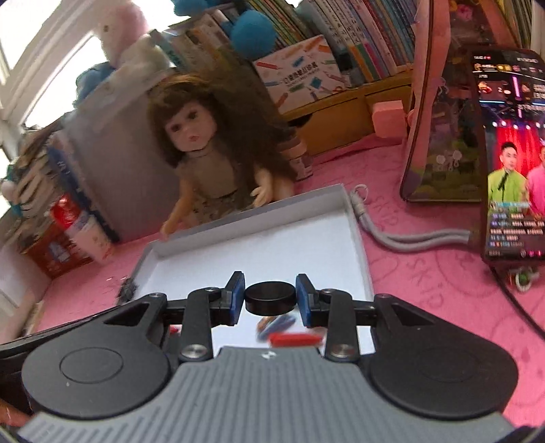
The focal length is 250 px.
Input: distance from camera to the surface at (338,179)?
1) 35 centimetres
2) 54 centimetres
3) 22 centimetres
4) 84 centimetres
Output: 1
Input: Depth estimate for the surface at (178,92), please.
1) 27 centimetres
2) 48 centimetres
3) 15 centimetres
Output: 1
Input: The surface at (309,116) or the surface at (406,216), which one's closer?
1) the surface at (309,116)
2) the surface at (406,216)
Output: 2
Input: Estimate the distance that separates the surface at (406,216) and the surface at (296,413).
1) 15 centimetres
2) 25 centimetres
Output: 2
